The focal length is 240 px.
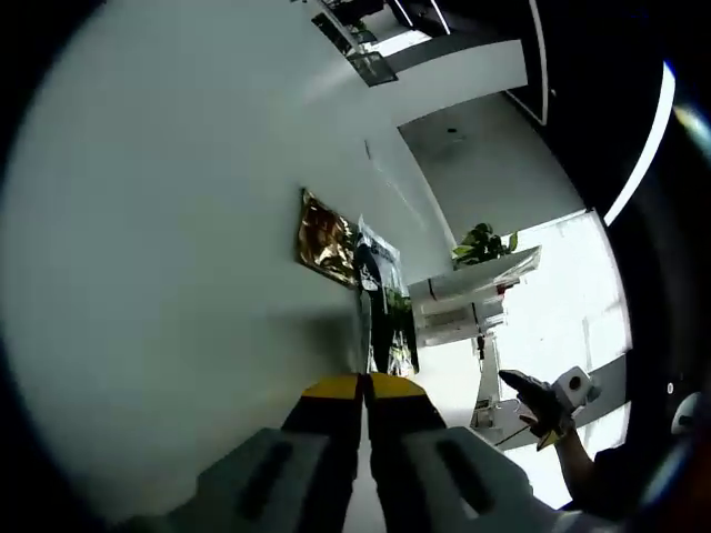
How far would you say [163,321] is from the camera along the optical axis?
0.06 meters

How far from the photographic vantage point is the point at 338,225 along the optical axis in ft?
0.64

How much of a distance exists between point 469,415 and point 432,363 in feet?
1.49

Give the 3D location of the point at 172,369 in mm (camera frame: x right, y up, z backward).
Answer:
(-69, -38, -60)

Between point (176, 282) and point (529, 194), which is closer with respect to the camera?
point (176, 282)

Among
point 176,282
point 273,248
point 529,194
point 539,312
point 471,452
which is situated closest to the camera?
point 471,452

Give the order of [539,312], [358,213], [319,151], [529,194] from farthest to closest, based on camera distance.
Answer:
[529,194] > [539,312] > [358,213] > [319,151]

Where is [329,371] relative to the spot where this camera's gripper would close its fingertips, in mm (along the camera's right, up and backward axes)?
(-16, -15, -12)

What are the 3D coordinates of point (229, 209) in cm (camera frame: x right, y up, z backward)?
(-6.7, 3.0, -10.6)

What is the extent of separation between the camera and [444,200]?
2.72 metres

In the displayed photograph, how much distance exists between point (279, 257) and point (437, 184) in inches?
121.02

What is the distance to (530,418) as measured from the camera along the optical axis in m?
0.28

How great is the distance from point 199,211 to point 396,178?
446mm

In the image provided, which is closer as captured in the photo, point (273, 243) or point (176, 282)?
point (176, 282)

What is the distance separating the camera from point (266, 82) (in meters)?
0.16

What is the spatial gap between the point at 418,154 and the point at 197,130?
346.2 cm

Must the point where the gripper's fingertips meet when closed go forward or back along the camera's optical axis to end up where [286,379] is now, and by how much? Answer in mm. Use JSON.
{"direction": "back", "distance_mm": 19}

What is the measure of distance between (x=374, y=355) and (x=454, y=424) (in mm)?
372

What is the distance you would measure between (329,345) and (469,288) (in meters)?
0.20

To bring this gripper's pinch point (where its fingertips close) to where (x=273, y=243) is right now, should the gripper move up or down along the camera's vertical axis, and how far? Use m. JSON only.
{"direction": "up", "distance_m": 0.063}

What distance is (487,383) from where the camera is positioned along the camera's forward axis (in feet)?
6.47

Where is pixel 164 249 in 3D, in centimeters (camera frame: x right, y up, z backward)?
(-7.9, 0.7, -7.0)

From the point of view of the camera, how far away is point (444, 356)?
1.345 ft

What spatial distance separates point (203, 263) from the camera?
8.6cm

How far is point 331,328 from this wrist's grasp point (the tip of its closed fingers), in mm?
33

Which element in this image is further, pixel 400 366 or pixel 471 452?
pixel 400 366

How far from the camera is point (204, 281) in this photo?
8.5 centimetres
